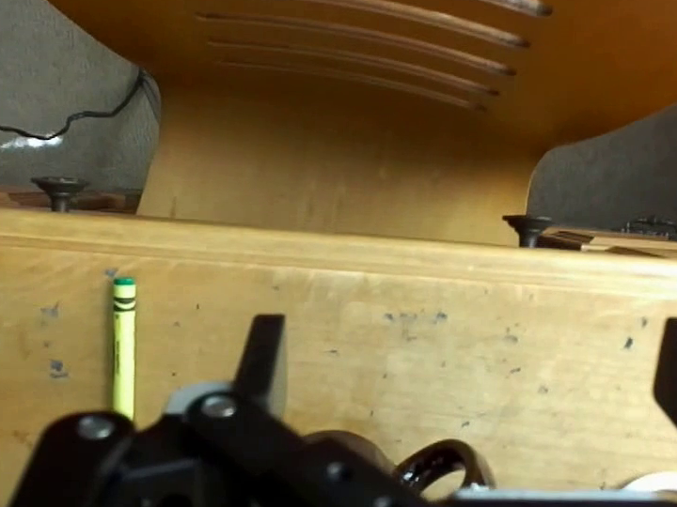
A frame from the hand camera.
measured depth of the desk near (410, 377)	0.309 meters
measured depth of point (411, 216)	0.658 meters
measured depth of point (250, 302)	0.303 meters
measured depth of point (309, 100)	0.607 meters
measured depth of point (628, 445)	0.315 meters
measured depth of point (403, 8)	0.399 meters
